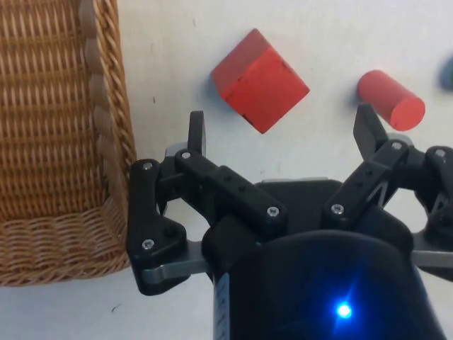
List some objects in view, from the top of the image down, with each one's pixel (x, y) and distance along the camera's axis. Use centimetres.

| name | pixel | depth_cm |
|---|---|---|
| red cube | [253, 79] | 30.5 |
| red cylinder | [402, 109] | 32.7 |
| brown wicker basket | [67, 151] | 34.9 |

